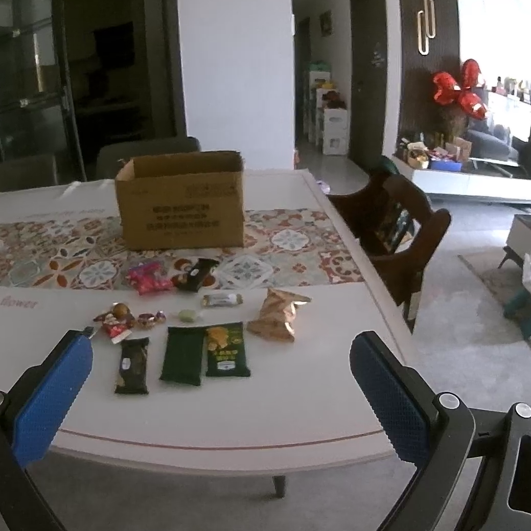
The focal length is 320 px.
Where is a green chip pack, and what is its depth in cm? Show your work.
Location: (227, 350)
Opposite edges: (207, 350), (245, 349)
Apparent size = √((245 − 207)² + (350 − 349)²) = 38 px
True size ≈ 4.7 cm
Distance from the camera = focal length × true size / apparent size = 320 × 4.7 / 38 = 39.6 cm
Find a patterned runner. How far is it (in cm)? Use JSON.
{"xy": [53, 260], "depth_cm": 58.5}
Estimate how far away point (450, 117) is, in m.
2.032
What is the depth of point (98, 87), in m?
1.687
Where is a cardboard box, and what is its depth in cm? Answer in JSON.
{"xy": [181, 207], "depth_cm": 54.9}
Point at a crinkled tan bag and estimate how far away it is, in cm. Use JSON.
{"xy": [276, 309], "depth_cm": 40.4}
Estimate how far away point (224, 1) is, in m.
1.279
